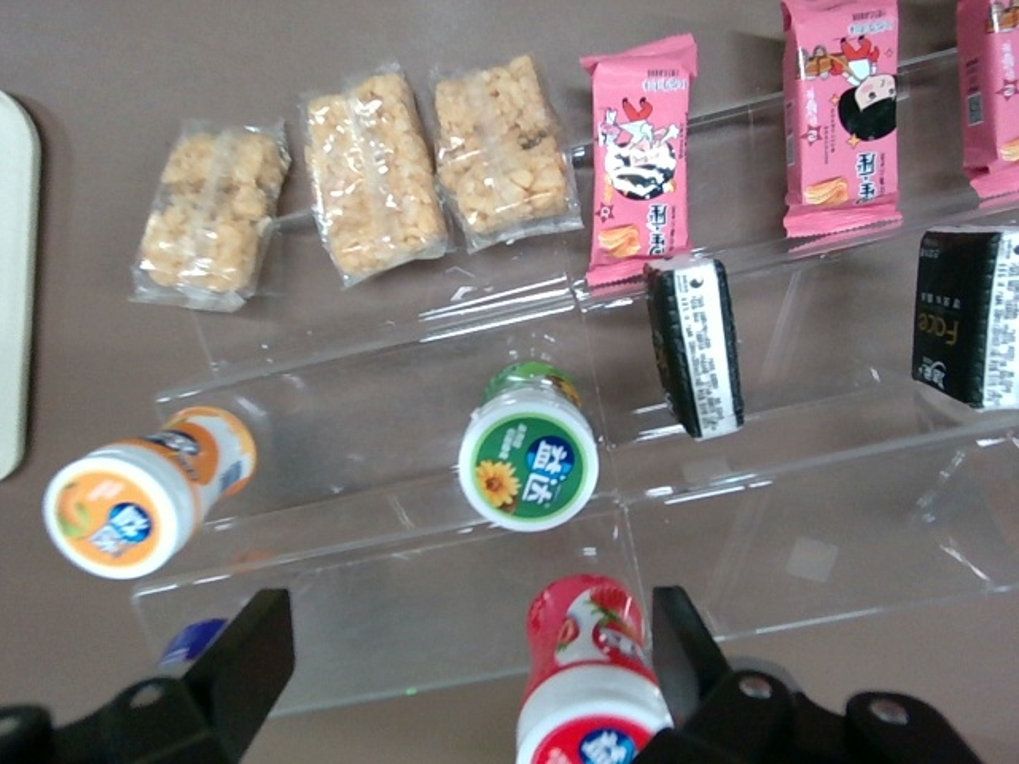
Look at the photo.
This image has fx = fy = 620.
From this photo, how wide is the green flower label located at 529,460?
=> 4.2cm
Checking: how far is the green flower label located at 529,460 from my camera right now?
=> 23.8cm
